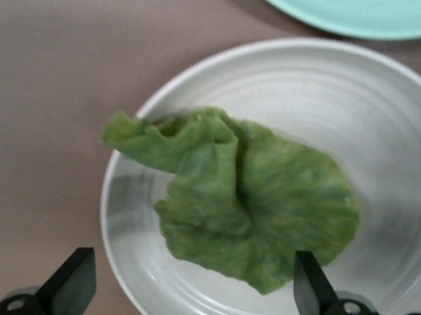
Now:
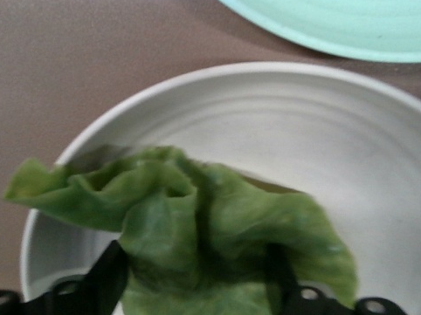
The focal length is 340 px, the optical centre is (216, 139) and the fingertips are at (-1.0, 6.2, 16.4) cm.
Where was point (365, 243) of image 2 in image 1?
[365, 185]
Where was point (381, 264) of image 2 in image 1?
[377, 202]
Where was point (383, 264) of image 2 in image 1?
[378, 202]
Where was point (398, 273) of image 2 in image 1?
[391, 210]
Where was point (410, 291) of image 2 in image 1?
[401, 225]
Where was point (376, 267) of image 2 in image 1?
[373, 204]
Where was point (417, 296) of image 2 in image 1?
[408, 229]
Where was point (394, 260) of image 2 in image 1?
[388, 199]
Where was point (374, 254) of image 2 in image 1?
[372, 194]
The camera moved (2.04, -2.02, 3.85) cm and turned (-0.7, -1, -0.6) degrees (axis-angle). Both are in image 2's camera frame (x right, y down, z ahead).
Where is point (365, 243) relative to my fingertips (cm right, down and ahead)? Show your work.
In image 1: (365, 185)
Lens distortion: small
Without the rotation = (365, 185) rotated by (0.7, 1, 0.6) degrees = (371, 183)
Shift in y = 183 - 243 = -60 px
Pixels from centre = 183 - 139 = 44 px
Depth = (focal length × move down - pixels from centre × move ahead) / shift = (340 × (-2.02) - 44 × 3.85) / (-60) = (-686.8 - 169.4) / (-60) = -856.2 / (-60) = 14.3 cm
Right of the camera = (x - centre x) × depth / focal length = (365 - 216) × 14.3 / 340 = 6.3 cm
Down from the camera = (y - centre y) × depth / focal length = (243 - 139) × 14.3 / 340 = 4.4 cm
Offset = (right, down, depth) - fingertips = (6.3, 4.4, 14.3) - (-1.0, 6.2, 16.4) = (7.3, -1.8, -2.1) cm
Would the fingertips close on that exact spot? no
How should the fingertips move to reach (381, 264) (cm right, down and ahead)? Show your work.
In image 1: (377, 202)
Lens distortion: small
Without the rotation = (377, 202) rotated by (0.7, 1, 0.6) degrees = (383, 200)
Shift in y = 200 - 264 = -64 px
Pixels from centre = 200 - 139 = 61 px
Depth = (focal length × move down - pixels from centre × move ahead) / shift = (340 × (-2.02) - 61 × 3.85) / (-64) = (-686.8 - 234.85) / (-64) = -921.65 / (-64) = 14.4 cm
Right of the camera = (x - centre x) × depth / focal length = (381 - 216) × 14.4 / 340 = 7.0 cm
Down from the camera = (y - centre y) × depth / focal length = (264 - 139) × 14.4 / 340 = 5.3 cm
Offset = (right, down, depth) - fingertips = (7.0, 5.3, 14.4) - (-1.0, 6.2, 16.4) = (8.0, -0.9, -2.0) cm
Would the fingertips close on that exact spot? no
